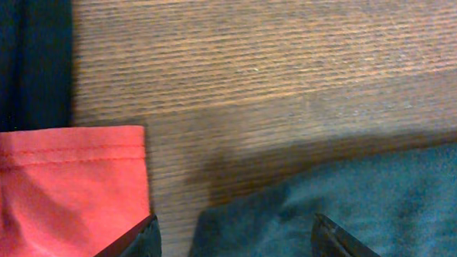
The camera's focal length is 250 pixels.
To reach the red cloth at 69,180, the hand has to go left.
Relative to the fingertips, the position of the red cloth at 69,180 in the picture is higher.
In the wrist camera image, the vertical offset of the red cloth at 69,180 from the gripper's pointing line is 0.008 metres up.
